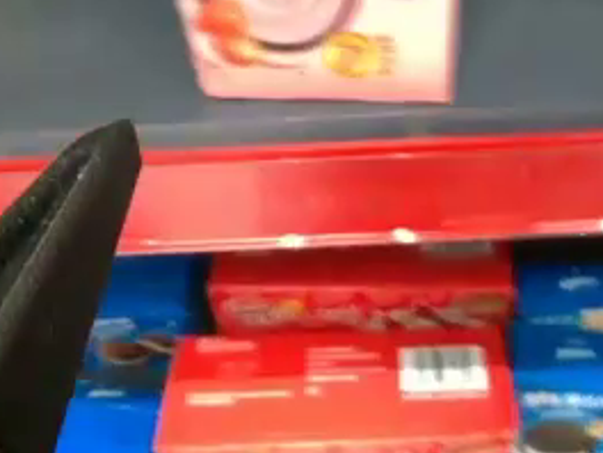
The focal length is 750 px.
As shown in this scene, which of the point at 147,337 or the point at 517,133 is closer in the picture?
the point at 517,133

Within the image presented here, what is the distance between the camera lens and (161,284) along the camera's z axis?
0.552m

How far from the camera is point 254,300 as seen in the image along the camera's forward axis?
51.7 cm

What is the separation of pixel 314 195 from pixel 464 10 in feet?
0.389

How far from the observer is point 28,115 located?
0.938ft

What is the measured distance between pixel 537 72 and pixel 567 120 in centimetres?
3.4

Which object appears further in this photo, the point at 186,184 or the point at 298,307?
the point at 298,307

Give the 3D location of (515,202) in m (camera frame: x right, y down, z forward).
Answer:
(0.075, -0.009, 0.257)

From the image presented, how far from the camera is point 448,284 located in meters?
0.504

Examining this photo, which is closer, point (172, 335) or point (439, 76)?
point (439, 76)

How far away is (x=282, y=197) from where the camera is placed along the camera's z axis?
260 mm

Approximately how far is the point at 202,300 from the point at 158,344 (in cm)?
4.4

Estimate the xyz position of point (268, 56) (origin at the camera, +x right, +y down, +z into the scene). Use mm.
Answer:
(-11, -59, 256)

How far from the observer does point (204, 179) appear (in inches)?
10.23

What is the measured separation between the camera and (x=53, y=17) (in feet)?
1.077

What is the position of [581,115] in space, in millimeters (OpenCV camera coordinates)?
(99, -39, 256)

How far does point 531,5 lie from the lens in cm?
31.3

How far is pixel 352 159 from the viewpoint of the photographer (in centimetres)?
25.0

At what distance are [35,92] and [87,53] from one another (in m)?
0.027

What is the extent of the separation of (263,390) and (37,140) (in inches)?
10.66

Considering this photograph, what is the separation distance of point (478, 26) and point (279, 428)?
28.9cm
